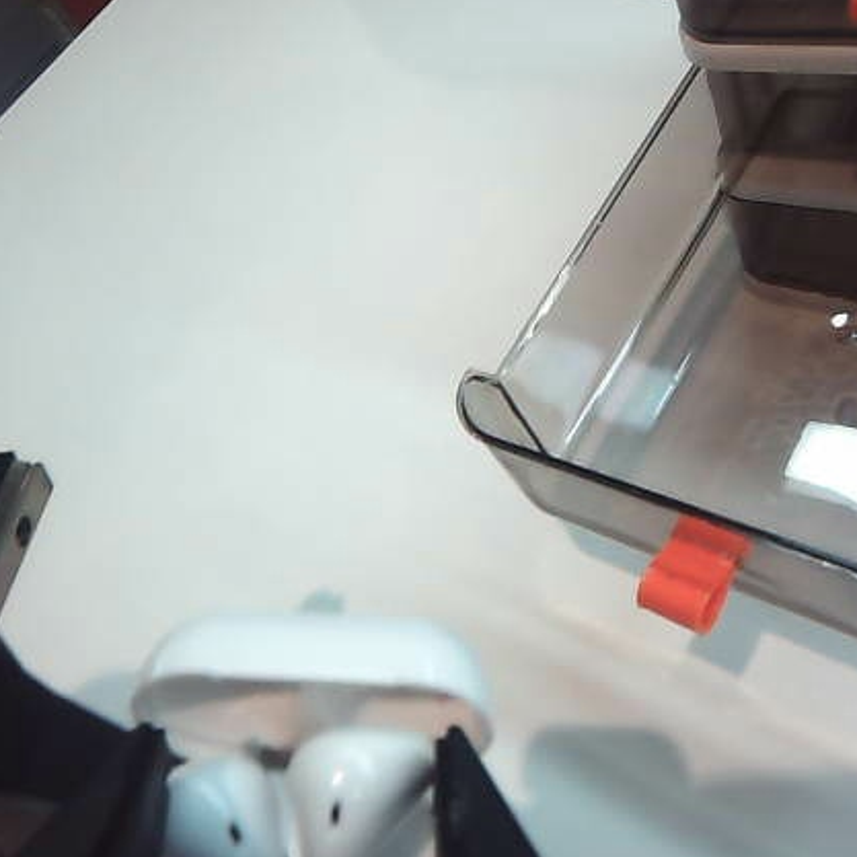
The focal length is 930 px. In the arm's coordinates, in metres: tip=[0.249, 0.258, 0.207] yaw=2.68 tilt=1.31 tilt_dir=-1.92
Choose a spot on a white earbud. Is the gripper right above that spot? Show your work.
White earbud: pixel (342, 814)
Where the gripper would land: (348, 795)
Error right in the picture ≈ -0.001 m
Error up in the picture ≈ -0.003 m
Picture right, in the arm's axes = (cos(yaw), sin(yaw)) = (cos(2.68), sin(2.68)) = (-0.895, 0.445)
Picture up, in the arm's axes = (-sin(yaw), cos(yaw)) = (-0.445, -0.895)
Move = error right · picture right + error up · picture up = -0.001 · (-0.895, 0.445) + (-0.003) · (-0.445, -0.895) = (0.002, 0.002) m
Goal = tip + move = (0.249, 0.258) + (0.002, 0.002) = (0.251, 0.260) m
Distance to move = √(0.002² + 0.002²) = 0.003 m
Lined up (within 0.02 m)? 0.003 < 0.02, so yes
